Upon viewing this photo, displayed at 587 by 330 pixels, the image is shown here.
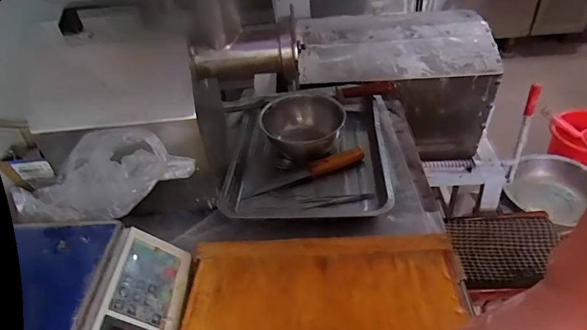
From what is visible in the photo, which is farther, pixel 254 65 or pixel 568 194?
pixel 568 194

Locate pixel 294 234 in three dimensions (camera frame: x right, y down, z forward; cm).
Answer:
(0.2, 11.3, 67.5)

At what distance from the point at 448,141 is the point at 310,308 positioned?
34.96 inches

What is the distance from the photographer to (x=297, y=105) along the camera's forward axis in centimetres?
86.2

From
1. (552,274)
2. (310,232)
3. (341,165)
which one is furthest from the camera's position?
(341,165)

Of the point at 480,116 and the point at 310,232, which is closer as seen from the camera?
the point at 310,232

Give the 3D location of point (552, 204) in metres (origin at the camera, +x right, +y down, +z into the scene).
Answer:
(0.999, 0.154, 1.601)

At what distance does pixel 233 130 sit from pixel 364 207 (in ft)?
1.21

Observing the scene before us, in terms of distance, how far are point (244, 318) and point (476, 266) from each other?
80.9 cm

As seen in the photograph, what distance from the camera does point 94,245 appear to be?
54.1 centimetres

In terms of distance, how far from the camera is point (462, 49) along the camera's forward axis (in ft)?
3.58

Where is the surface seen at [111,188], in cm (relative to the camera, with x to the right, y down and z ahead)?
(-24.4, 3.2, 55.4)

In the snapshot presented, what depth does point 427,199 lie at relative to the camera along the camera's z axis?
73.6 centimetres

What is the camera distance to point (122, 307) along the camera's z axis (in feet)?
1.67

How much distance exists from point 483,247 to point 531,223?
17.1 centimetres

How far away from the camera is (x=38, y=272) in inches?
20.37

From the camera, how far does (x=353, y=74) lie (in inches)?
42.63

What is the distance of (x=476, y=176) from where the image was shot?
122.7 centimetres

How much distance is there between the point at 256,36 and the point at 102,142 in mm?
264

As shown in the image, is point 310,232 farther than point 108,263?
Yes

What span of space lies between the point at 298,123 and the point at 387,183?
0.27 meters

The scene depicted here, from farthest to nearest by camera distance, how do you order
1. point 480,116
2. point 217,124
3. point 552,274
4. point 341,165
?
point 480,116 → point 217,124 → point 341,165 → point 552,274

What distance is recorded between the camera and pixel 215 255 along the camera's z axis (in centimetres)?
60.2
